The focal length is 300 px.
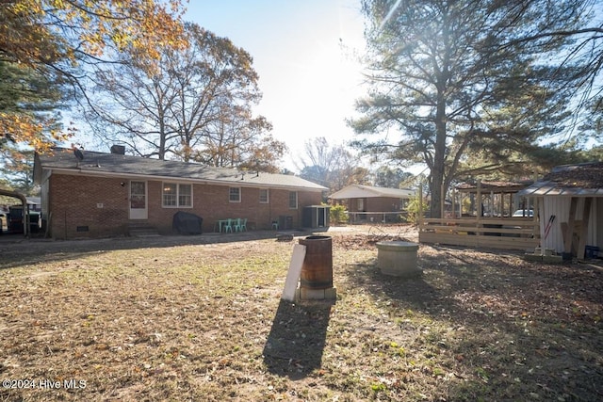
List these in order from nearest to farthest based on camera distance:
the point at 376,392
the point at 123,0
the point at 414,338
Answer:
the point at 376,392
the point at 414,338
the point at 123,0

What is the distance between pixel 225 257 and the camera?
8797 mm

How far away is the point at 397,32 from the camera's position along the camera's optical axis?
6645 millimetres

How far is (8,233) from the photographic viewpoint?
1503 centimetres

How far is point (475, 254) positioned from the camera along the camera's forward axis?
9.49 m

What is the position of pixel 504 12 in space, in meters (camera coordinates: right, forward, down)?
(3.49, 5.15, -3.23)

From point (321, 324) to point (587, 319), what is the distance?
3.72m

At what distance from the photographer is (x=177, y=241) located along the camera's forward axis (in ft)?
39.8

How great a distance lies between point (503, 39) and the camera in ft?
17.8

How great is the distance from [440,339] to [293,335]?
1765 mm

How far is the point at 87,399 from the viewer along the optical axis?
2.44m

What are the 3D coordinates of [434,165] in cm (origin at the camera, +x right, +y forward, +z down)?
(683, 1537, -183)

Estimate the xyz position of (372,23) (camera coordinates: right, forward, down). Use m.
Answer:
(1.48, 6.25, -3.71)

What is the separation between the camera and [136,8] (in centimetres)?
802

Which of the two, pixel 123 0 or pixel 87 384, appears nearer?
pixel 87 384

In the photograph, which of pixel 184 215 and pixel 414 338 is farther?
pixel 184 215

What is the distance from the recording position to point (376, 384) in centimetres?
270

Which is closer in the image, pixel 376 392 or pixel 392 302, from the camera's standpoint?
pixel 376 392

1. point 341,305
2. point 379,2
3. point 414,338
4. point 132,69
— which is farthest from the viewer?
point 132,69

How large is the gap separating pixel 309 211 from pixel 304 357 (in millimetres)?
17288

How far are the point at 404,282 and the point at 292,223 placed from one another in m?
14.4

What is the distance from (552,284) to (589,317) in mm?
1919

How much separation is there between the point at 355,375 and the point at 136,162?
16086mm
